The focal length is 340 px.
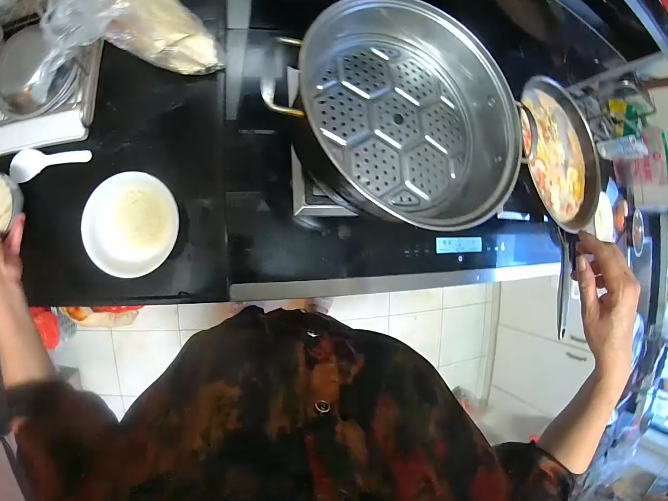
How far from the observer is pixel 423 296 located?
58.26 inches

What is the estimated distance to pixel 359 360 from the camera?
1.007ft

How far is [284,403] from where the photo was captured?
254 millimetres

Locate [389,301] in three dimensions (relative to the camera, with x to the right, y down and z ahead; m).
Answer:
(0.239, 0.215, 1.417)

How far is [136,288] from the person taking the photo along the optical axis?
1.592 ft

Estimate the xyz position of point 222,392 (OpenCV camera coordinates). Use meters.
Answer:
(-0.090, 0.119, 0.252)

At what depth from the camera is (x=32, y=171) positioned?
0.37 metres

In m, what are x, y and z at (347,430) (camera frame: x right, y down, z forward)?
(0.015, 0.139, 0.236)

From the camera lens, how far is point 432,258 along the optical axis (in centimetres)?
62.3

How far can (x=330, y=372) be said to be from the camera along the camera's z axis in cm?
29.0

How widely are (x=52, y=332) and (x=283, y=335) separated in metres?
0.97

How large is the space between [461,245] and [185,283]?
1.707ft

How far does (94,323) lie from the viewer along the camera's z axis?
0.91m

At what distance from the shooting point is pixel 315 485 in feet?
0.60

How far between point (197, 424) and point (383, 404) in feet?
0.50
